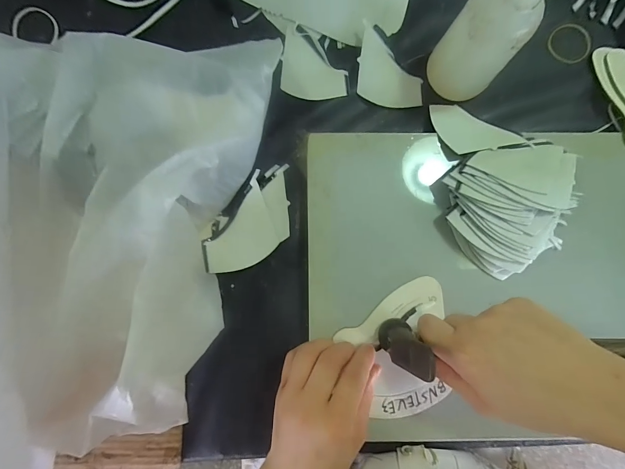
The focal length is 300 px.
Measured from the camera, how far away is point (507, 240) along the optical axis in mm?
268

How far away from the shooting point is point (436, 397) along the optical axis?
27.6cm

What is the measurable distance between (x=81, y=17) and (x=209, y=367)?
396 mm

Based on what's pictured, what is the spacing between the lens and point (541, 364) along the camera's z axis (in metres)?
0.190

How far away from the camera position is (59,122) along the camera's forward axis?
245 millimetres

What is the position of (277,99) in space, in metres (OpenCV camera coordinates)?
(-0.037, -0.142, 0.321)

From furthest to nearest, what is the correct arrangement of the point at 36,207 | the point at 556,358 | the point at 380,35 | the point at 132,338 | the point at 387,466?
the point at 380,35 → the point at 387,466 → the point at 36,207 → the point at 132,338 → the point at 556,358

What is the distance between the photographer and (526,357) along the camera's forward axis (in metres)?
0.193

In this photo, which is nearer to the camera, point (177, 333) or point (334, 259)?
point (177, 333)

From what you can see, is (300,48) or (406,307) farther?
(300,48)

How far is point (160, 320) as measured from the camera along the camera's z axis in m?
0.234

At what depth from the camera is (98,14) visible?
0.332 metres

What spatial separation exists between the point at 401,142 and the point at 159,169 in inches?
8.68

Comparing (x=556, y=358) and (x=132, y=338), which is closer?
(x=556, y=358)

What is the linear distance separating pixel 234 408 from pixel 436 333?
0.206m

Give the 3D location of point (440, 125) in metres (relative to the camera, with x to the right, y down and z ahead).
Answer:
(0.127, -0.109, 0.305)

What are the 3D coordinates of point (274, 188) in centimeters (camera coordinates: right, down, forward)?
(-3.8, -4.7, 30.6)

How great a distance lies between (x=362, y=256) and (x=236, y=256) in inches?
4.82

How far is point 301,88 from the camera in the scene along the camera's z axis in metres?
0.322

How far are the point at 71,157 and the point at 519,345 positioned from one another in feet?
1.174

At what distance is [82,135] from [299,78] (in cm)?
20.7

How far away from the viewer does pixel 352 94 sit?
0.320m

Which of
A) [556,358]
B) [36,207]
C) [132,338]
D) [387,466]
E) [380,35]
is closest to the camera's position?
[556,358]
